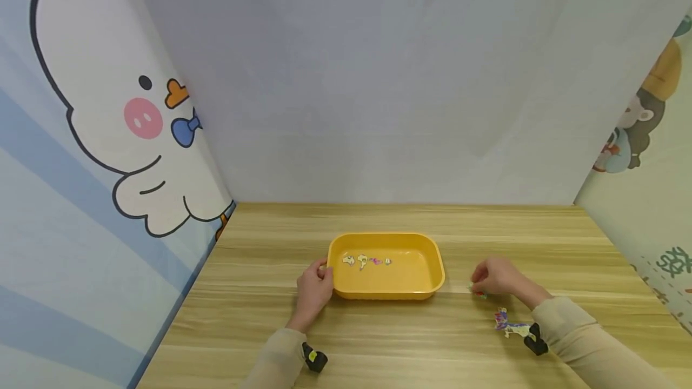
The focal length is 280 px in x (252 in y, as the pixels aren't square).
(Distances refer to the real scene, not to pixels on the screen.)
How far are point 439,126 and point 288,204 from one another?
0.492 meters

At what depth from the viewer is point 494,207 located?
0.783m

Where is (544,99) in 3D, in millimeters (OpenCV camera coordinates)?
(446, -245, 633)

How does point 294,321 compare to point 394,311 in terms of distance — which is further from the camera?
point 394,311

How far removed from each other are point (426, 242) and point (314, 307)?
1.077 ft

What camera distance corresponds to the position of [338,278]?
64.5cm

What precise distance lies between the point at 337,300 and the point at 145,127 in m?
0.561

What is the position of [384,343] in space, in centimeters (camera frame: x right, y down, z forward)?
(6.4, 31.3, 52.6)

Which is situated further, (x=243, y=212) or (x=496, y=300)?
(x=243, y=212)

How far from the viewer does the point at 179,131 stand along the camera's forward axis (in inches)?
25.21

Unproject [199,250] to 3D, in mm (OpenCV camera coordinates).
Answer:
(-383, 154, 696)

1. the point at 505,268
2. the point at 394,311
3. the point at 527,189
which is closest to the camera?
the point at 505,268

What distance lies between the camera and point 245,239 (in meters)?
0.743

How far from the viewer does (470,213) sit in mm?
766

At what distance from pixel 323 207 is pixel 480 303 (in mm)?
475

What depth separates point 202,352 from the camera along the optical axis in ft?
1.705

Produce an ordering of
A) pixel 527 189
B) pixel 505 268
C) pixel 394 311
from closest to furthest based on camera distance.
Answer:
1. pixel 505 268
2. pixel 394 311
3. pixel 527 189

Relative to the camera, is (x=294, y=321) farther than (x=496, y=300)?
No

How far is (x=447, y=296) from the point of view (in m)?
0.596

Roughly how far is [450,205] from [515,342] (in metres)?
0.386

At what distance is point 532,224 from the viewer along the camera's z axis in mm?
728

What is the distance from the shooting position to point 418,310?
579 mm

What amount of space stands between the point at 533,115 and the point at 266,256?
75.5 centimetres
